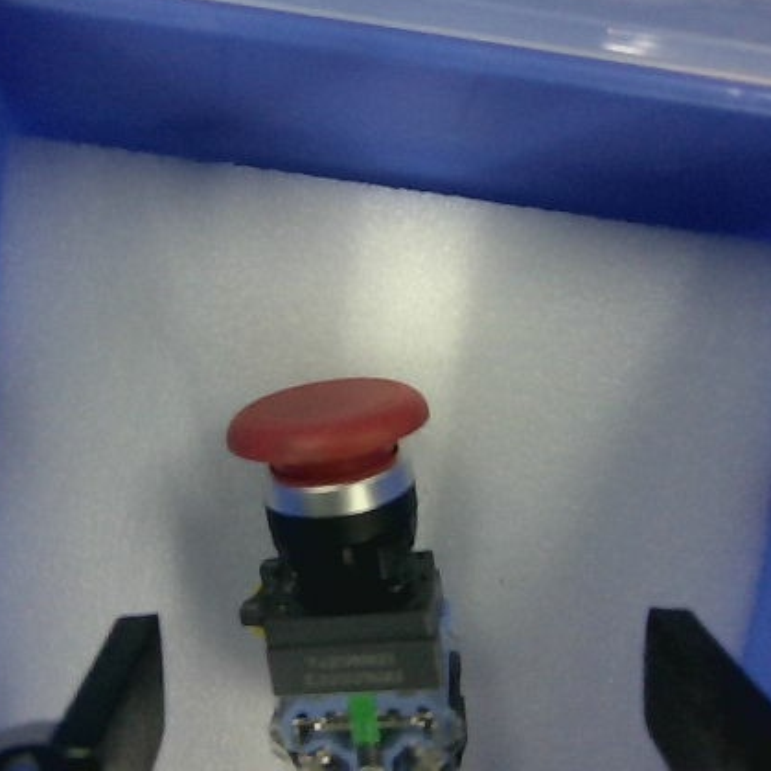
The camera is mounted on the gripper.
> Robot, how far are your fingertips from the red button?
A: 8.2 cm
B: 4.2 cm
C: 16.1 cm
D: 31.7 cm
B: 4.2 cm
